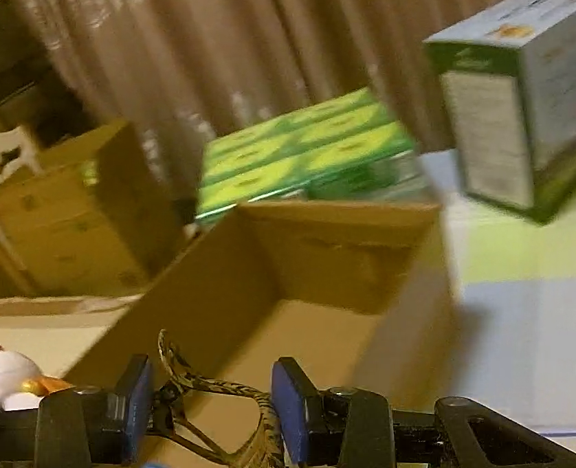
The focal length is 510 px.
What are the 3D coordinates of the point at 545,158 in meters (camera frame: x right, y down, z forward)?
(0.272, -0.078, 0.488)

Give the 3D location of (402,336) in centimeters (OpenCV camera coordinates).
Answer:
(7.7, 6.7, 33.1)

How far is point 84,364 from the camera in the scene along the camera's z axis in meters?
0.371

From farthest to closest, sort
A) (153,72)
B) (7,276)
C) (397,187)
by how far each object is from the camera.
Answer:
(153,72) > (7,276) > (397,187)

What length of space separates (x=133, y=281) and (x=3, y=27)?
1225mm

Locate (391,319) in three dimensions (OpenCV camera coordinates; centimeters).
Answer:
(6.5, 5.2, 31.3)

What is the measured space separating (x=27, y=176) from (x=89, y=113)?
0.729m

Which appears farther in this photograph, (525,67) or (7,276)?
(7,276)

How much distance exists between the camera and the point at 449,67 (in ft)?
1.678

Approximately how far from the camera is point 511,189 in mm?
535

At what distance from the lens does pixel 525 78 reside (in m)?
0.437

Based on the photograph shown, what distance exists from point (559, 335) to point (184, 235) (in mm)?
1216

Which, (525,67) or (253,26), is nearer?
(525,67)

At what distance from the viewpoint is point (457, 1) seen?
4.244ft

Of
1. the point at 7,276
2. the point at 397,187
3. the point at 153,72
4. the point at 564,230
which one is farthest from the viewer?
the point at 153,72

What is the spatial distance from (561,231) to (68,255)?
45.98 inches

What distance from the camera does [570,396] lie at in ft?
1.148

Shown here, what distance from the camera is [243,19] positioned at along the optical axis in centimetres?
152.2

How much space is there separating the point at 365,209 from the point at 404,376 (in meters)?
0.146

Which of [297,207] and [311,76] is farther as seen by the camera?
[311,76]

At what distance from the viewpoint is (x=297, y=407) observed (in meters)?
0.104

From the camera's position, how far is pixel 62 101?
185.8 cm

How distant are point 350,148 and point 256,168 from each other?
0.401 ft
